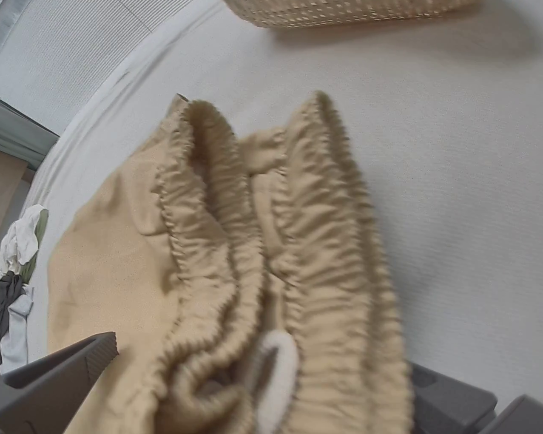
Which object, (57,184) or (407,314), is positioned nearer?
(407,314)

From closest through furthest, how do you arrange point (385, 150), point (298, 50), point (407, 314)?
point (407, 314)
point (385, 150)
point (298, 50)

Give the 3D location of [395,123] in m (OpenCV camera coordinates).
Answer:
(0.060, -0.043, 0.097)

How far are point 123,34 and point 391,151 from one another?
1.283 metres

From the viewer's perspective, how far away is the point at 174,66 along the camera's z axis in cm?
27.9

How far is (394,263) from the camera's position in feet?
0.262

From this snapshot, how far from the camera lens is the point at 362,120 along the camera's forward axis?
105 millimetres

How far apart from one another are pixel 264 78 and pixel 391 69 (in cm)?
9.1

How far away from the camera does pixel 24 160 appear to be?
745mm

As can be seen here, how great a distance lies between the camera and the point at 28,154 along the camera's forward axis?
0.737m

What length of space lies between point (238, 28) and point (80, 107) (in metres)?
1.195

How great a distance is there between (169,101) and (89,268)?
21.0cm

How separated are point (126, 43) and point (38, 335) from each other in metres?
1.236

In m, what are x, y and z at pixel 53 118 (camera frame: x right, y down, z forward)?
(-1.164, -0.587, 0.778)

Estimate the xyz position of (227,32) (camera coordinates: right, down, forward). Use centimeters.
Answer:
(-4.6, -25.4, 24.6)

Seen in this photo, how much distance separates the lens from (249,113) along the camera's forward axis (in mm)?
146

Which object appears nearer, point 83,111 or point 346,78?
point 346,78

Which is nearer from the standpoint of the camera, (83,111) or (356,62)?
(356,62)

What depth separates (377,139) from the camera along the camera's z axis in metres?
0.099

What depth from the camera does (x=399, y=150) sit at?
9.3 cm

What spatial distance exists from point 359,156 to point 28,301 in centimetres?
54.2

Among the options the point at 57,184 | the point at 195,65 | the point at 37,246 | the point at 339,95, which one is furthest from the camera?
the point at 57,184

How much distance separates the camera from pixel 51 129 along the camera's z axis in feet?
2.642
